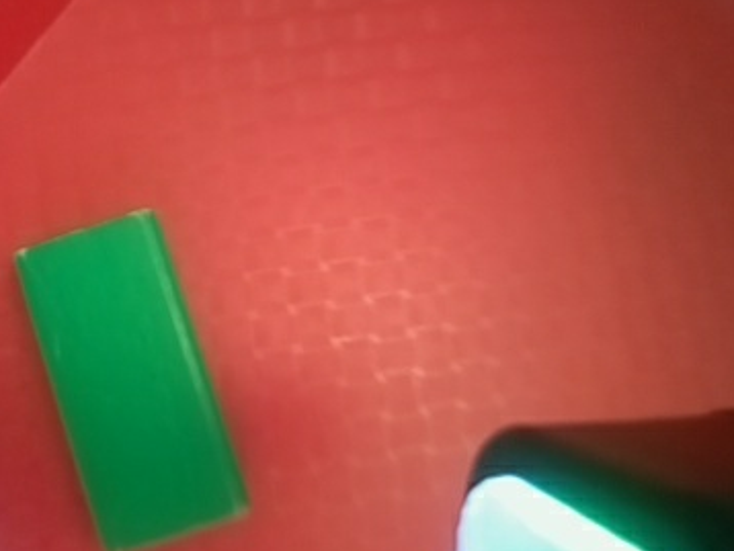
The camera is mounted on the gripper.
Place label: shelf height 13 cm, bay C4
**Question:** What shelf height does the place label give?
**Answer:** The label gives a shelf height of 13 cm.

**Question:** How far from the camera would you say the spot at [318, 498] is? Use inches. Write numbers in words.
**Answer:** six inches

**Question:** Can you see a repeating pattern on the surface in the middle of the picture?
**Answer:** Yes, a repeating pattern shows in the middle of the surface.

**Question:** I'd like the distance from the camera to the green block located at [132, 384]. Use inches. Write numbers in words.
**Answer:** five inches

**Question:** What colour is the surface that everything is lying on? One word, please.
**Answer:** Red

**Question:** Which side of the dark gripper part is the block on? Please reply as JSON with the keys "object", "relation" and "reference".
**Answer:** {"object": "block", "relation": "left of", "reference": "dark gripper part"}

